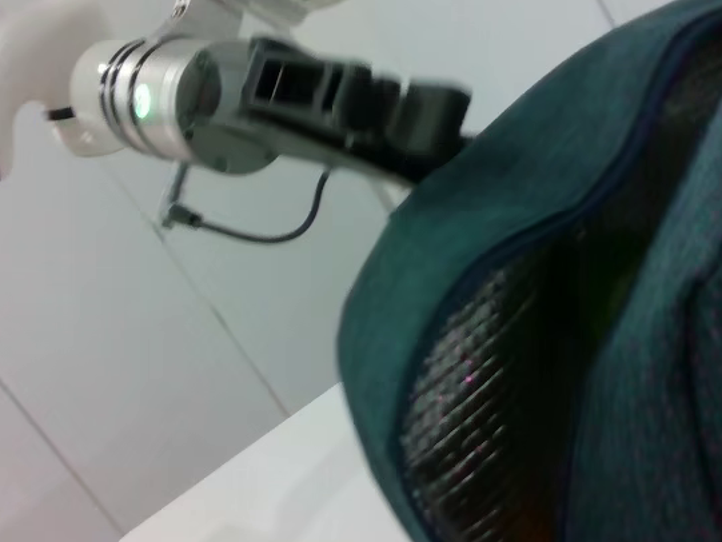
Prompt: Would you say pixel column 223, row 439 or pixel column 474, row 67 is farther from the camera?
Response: pixel column 223, row 439

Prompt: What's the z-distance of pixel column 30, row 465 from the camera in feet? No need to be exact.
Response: 5

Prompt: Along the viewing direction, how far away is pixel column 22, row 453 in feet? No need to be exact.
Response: 5

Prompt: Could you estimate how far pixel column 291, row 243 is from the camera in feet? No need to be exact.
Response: 5

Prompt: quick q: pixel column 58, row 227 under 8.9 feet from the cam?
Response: Yes

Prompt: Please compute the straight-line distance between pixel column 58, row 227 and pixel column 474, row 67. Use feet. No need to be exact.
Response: 3

